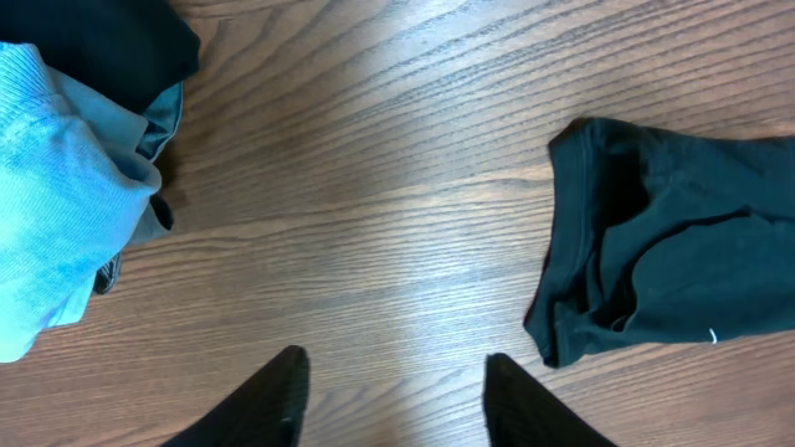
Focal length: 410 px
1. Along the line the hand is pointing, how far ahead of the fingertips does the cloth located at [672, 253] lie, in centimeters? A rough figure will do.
About 17 cm.
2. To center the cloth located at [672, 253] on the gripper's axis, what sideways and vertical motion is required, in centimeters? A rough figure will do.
19 cm right, then 7 cm down.
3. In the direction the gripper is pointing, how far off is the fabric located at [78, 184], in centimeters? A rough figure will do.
About 4 cm.
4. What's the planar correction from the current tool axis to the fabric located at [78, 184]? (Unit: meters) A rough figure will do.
0.10 m left, then 0.03 m up.
